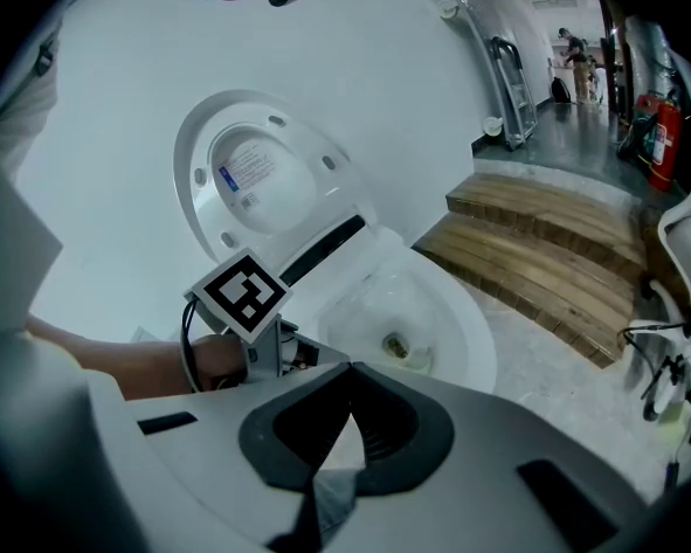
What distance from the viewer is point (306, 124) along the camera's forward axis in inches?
14.20

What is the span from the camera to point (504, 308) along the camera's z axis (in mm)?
556

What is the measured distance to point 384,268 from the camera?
1.608 feet

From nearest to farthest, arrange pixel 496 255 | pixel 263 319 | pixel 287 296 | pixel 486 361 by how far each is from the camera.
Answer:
pixel 263 319 → pixel 287 296 → pixel 486 361 → pixel 496 255

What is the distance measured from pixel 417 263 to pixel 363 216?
194 mm

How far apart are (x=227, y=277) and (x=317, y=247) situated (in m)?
0.339

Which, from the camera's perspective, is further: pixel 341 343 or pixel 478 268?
pixel 478 268

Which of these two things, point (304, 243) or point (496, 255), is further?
point (496, 255)

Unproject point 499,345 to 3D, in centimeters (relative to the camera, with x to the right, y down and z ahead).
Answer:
(56.8, 25.4, 49.6)

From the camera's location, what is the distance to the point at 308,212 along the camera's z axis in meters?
0.398

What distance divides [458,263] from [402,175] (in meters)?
0.469

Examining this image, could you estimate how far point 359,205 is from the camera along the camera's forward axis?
0.448 metres

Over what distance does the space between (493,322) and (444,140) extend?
0.911 meters

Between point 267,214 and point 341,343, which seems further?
point 341,343

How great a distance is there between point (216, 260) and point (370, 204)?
0.411 m

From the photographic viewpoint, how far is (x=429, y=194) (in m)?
0.829

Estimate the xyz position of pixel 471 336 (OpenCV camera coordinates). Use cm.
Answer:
(21.8, 10.3, 25.6)

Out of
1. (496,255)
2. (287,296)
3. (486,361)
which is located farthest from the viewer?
(496,255)

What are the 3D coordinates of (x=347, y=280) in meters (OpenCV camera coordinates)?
(0.006, 0.009, 0.463)

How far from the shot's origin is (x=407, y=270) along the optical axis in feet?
1.426

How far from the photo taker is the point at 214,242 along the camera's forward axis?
34.9 centimetres

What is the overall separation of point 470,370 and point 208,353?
0.347 m

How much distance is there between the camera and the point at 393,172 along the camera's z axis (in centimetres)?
68.8
